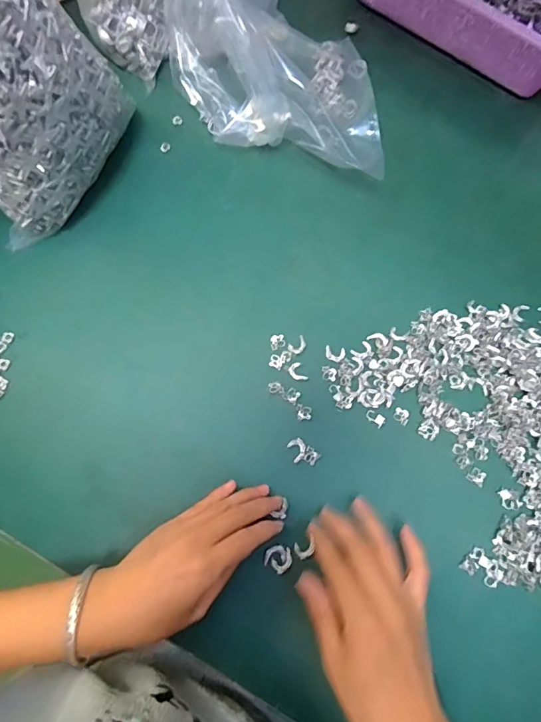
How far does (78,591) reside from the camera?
0.977 ft

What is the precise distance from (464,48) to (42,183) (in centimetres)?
49.4

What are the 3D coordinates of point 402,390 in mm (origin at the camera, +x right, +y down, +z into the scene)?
(121, 27, 401)

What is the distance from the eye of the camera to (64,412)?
390 mm

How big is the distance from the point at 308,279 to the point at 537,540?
0.303 m

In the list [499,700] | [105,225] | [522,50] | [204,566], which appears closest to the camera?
[204,566]

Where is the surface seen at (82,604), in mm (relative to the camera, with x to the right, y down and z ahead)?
(-125, 162, 291)

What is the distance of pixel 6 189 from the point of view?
37.4cm

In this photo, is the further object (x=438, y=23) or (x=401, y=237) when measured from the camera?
(x=438, y=23)

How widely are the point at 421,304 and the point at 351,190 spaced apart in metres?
0.145

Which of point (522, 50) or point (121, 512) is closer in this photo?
point (121, 512)

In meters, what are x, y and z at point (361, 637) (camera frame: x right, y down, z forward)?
(0.058, 0.176, 0.280)

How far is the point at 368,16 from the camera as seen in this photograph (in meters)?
0.535

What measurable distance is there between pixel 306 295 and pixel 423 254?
0.426 feet

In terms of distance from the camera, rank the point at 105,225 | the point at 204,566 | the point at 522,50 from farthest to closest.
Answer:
the point at 522,50, the point at 105,225, the point at 204,566

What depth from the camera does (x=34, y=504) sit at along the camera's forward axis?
1.200ft

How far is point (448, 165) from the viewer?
47.2 cm

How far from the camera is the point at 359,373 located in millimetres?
406

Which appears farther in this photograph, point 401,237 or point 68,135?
point 401,237

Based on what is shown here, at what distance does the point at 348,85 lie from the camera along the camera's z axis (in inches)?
19.35

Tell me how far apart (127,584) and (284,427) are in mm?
171

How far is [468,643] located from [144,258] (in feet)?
1.434

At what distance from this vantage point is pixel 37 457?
0.379 m
